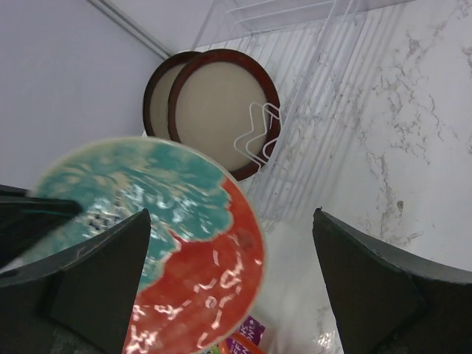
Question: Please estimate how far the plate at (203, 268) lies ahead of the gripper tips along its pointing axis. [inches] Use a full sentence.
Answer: The approach-axis offset between the TCP and the plate at (203, 268) is 1.1 in.

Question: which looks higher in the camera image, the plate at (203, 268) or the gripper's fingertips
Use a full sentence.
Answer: The gripper's fingertips are higher in the camera image.

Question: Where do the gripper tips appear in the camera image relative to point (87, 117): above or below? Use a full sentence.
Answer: In the camera image, the gripper tips are below point (87, 117).

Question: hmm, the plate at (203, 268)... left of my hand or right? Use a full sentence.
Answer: To bring the tool in line with the plate at (203, 268), nudge it left.

